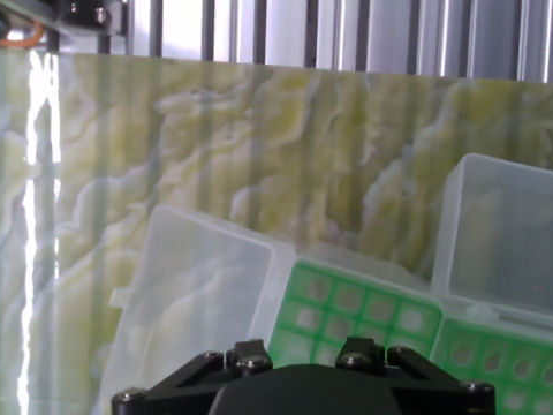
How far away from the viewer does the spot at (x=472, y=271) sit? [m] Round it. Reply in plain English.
That's 0.40 m.
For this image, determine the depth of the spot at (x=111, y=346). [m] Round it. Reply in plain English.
It's roughly 0.43 m from the lens.
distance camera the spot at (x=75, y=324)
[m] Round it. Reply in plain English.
That's 0.43 m.
